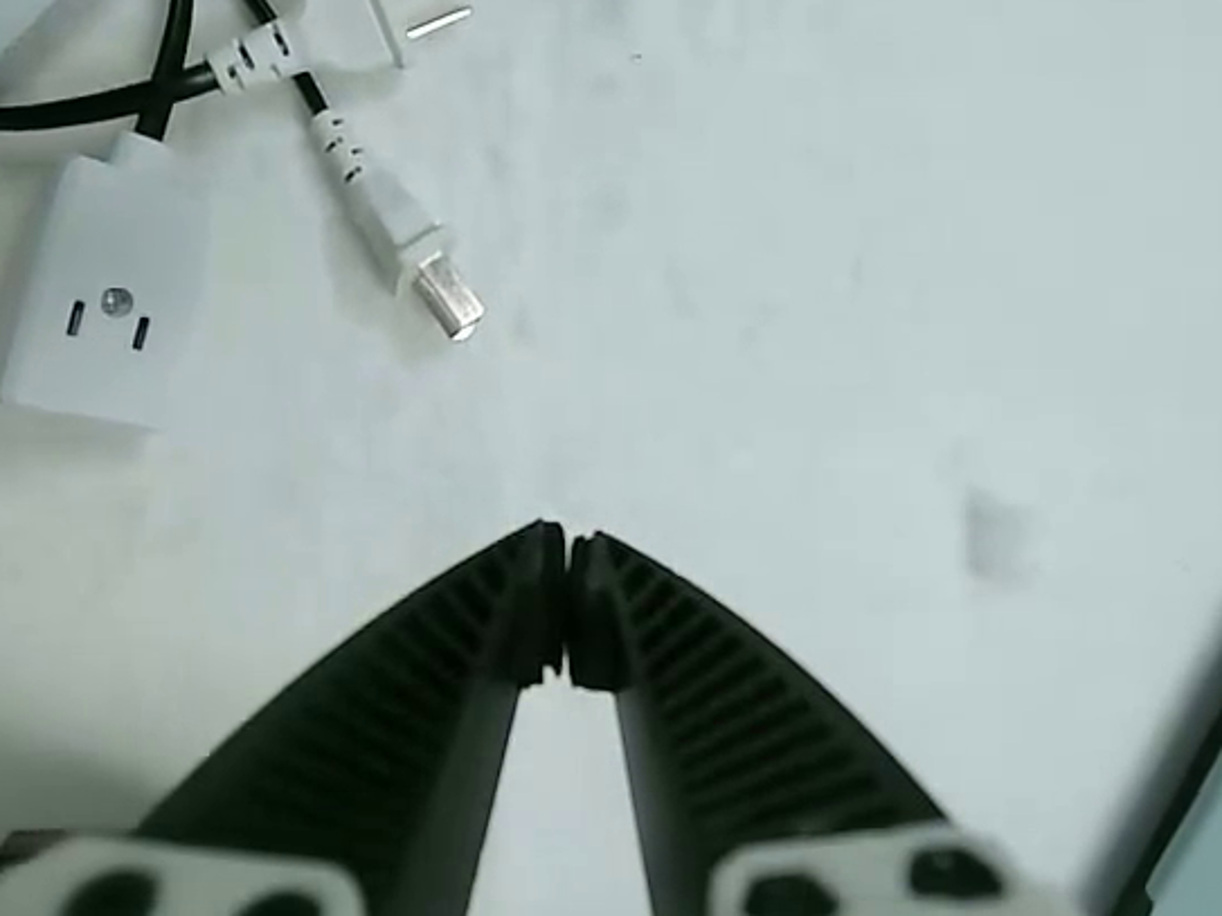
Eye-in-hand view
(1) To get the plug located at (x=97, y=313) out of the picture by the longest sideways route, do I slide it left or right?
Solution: right
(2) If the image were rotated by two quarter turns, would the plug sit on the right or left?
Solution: right
